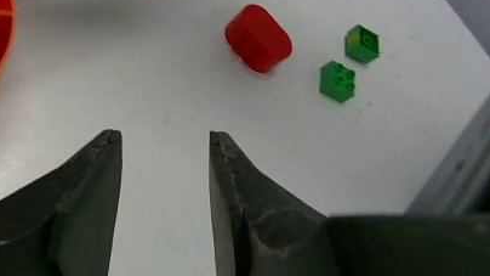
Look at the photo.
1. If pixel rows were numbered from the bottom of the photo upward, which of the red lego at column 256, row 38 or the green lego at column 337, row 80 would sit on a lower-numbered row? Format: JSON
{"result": "the green lego"}
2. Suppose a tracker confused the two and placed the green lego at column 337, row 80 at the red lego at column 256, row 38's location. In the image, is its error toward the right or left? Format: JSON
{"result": "left"}
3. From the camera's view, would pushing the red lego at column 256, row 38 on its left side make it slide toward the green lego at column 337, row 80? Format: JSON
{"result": "yes"}
